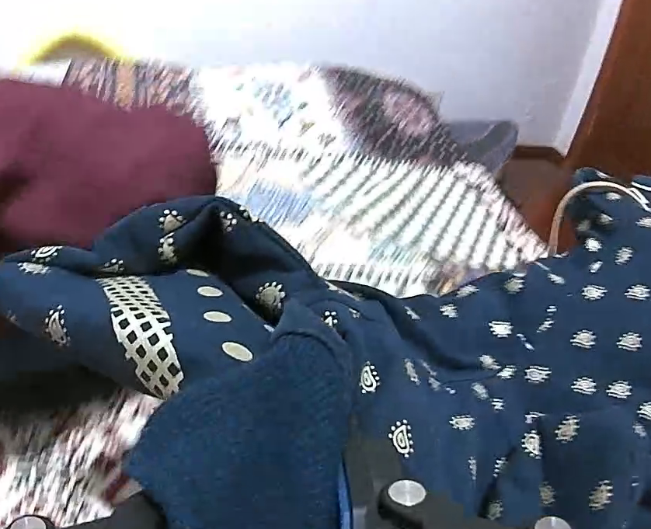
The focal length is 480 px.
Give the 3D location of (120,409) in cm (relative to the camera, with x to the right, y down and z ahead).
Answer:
(-13.0, 9.3, 27.5)

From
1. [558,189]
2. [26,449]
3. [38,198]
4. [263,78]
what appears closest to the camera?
[38,198]

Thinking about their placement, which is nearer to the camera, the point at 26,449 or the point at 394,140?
the point at 26,449

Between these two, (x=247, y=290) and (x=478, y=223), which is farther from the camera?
(x=478, y=223)

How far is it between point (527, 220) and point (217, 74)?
1.396 metres

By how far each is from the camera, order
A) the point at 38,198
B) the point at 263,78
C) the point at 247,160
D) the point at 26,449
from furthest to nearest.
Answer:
the point at 263,78
the point at 247,160
the point at 26,449
the point at 38,198

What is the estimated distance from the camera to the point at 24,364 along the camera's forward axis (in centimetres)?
21.6

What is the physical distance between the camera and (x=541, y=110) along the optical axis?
2.003 meters

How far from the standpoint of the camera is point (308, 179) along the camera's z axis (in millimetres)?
565

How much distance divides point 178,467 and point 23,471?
0.233 metres

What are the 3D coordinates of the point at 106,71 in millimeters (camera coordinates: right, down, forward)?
(-304, -277, 582)

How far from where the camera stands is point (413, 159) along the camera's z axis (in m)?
0.692

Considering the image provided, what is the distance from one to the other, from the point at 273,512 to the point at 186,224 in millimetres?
112

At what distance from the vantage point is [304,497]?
3.12 inches

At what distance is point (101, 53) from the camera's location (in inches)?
44.89

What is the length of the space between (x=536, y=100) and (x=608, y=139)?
0.382 m

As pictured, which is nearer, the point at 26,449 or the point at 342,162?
the point at 26,449

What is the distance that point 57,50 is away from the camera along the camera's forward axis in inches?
42.17

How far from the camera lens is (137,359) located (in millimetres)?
129

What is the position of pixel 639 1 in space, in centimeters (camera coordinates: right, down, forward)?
(137.7, -113.9, 149.1)

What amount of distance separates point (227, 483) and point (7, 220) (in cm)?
15.5

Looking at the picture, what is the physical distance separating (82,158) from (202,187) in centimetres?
5.9

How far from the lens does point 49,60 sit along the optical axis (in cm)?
107.8
